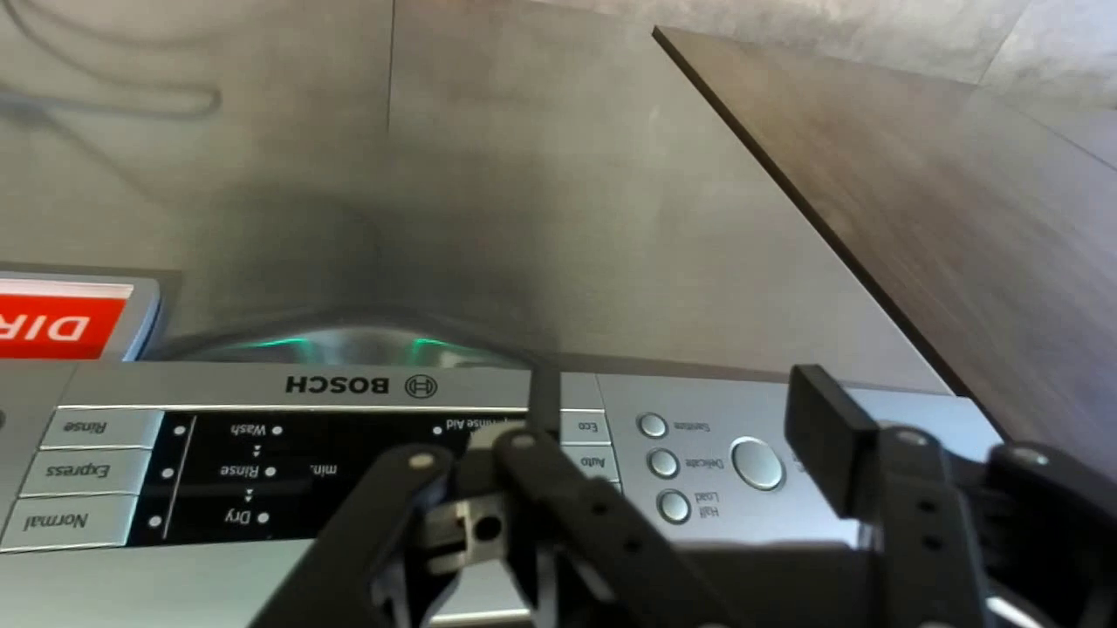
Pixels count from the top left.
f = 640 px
Q: From this photo, how wide is the larger round button in cm? Just the number.
A: 2.3
Q: The black control strip or the larger round button: which one is farther away from the camera?
A: larger round button
